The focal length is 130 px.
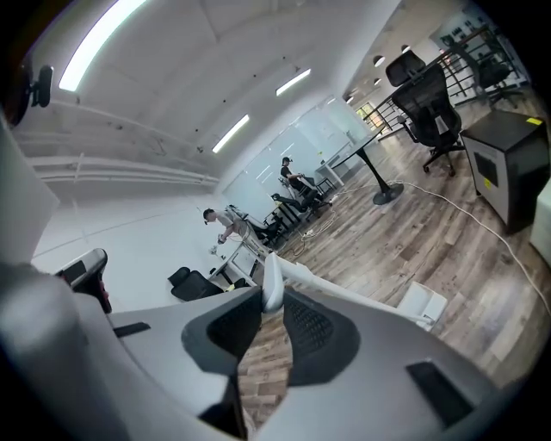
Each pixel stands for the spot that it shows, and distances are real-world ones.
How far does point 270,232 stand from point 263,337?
86.25 inches

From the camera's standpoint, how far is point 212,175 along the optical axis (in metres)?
3.96

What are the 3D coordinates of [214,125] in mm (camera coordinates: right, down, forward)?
(-1547, -2529, 2687)

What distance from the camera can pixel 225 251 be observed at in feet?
8.85

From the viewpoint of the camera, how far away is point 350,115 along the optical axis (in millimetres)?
3263

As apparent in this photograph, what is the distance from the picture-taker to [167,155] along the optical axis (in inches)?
81.43

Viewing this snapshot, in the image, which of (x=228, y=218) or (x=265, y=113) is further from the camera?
(x=265, y=113)

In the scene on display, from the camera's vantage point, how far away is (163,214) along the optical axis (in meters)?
1.91

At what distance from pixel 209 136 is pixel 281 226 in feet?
10.40

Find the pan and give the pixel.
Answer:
[423, 304]

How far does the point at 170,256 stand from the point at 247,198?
114.95 inches

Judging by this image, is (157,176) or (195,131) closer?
(157,176)

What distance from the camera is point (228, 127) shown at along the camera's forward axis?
124.84 inches

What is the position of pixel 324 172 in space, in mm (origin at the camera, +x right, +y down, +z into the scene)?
(1514, -1586, 3732)

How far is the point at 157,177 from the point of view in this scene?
5.726ft

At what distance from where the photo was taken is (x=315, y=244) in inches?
71.61

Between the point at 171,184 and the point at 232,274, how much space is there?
104.54 inches

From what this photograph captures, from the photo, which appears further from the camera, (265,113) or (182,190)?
(265,113)
